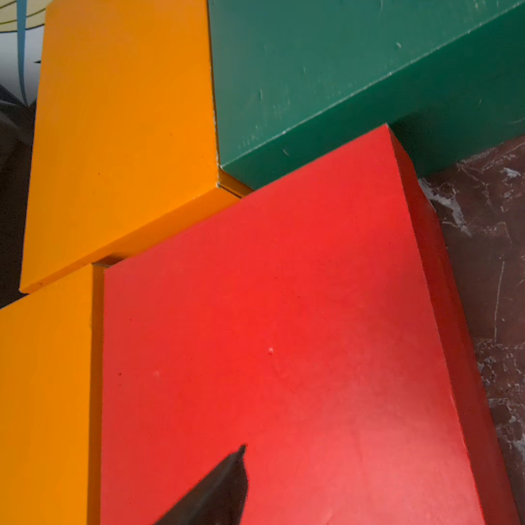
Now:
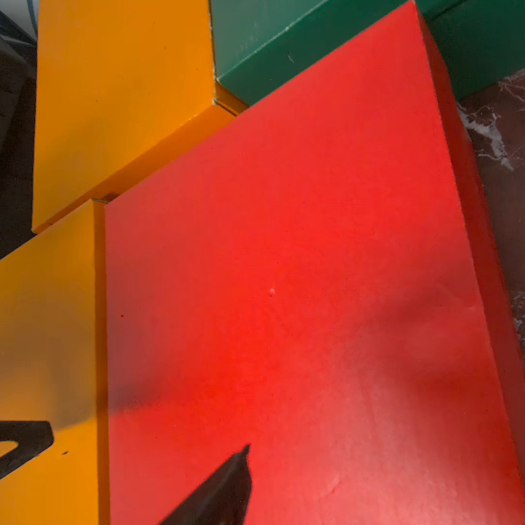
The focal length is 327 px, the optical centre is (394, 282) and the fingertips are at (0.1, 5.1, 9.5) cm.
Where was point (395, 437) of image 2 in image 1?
[380, 473]
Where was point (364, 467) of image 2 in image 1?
[354, 501]
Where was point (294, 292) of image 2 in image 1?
[291, 350]
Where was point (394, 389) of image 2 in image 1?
[379, 432]
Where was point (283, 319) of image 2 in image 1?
[281, 374]
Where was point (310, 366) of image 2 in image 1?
[306, 415]
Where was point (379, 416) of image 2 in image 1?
[366, 455]
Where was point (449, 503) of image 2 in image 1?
out of view
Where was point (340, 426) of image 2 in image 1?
[332, 467]
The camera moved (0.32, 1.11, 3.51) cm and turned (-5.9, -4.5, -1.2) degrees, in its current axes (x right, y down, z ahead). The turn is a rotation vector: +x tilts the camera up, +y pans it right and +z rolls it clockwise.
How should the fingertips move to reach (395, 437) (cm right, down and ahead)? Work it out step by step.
In image 1: (380, 473)
Lens distortion: small
Without the rotation = (380, 473) rotated by (5.9, 4.5, 1.2) degrees = (402, 430)
Parallax in x = 402 − 395 = 7 px, too small to triangulate
Depth ≈ 12.7 cm
Right of the camera ≈ 0.0 cm
Down from the camera ≈ 5.6 cm
Offset = (right, down, depth) − fingertips = (0.0, 5.6, 12.7) − (0.1, 5.1, 9.5) = (-0.1, 0.5, 3.2) cm
Would the fingertips close on that exact spot? no
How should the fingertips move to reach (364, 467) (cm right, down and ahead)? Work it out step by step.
In image 1: (354, 501)
Lens distortion: small, but non-square pixels can throw off triangulation
Depth ≈ 13.2 cm
Right of the camera ≈ -1.2 cm
Down from the camera ≈ 7.0 cm
Offset = (right, down, depth) − fingertips = (-1.2, 7.0, 13.2) − (0.1, 5.1, 9.5) = (-1.3, 1.9, 3.7) cm
Would the fingertips close on that exact spot? no
